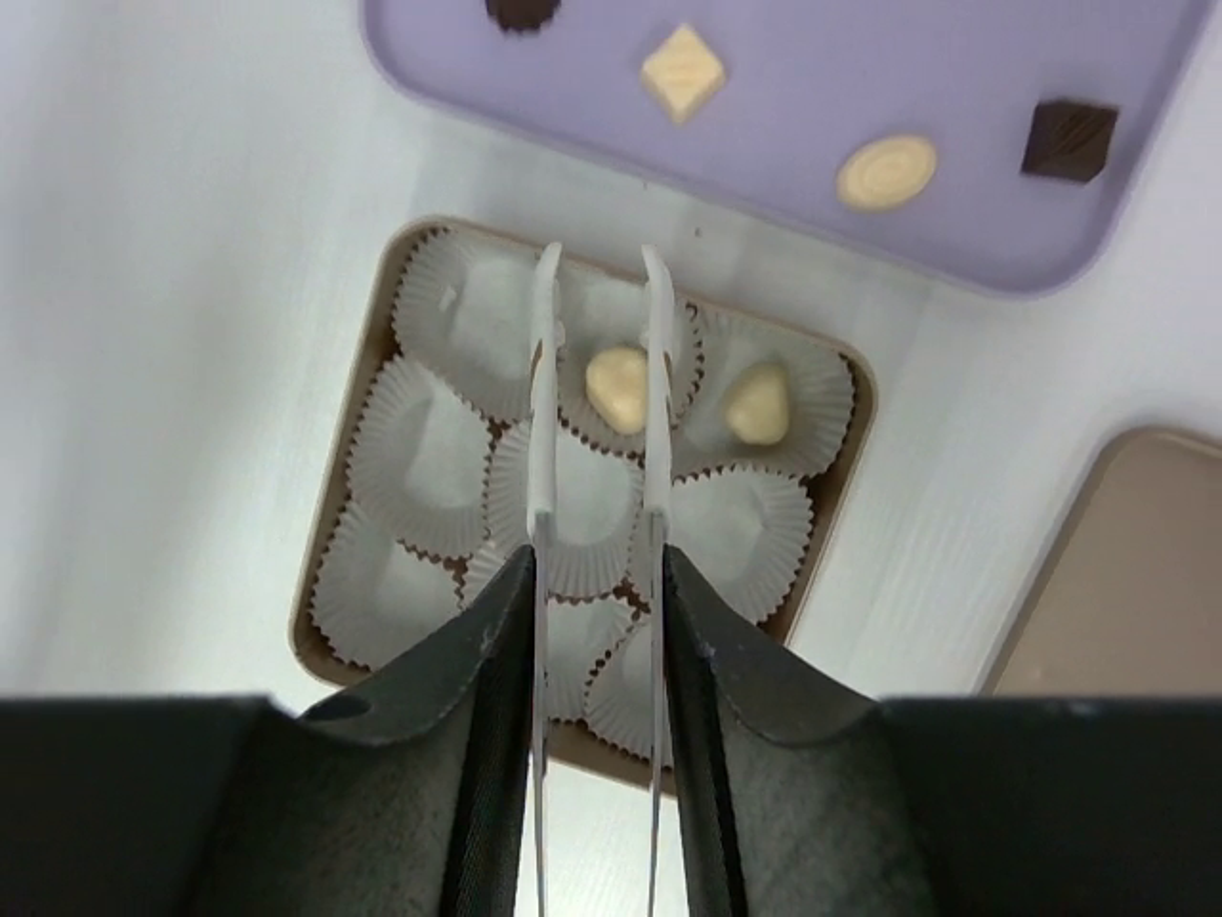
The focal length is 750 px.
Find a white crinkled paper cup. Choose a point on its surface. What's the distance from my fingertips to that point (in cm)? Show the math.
Where the fingertips would meet: at (597, 565), depth ≈ 14.9 cm
White crinkled paper cup: at (379, 600), depth ≈ 32.3 cm
Forward = object depth - fingertip depth = 32.3 - 14.9 = 17.4 cm
Right of the fingertips ≈ -9.7 cm
Down from the fingertips ≈ 4.0 cm
Distance = sqrt(forward^2 + right^2 + down^2) = sqrt(17.4^2 + (-9.7)^2 + 4.0^2) = 20.3 cm
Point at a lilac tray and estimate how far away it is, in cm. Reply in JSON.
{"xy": [829, 77], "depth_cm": 29.2}
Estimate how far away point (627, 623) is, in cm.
30.8
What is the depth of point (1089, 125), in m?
0.278
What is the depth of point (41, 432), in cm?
34.3
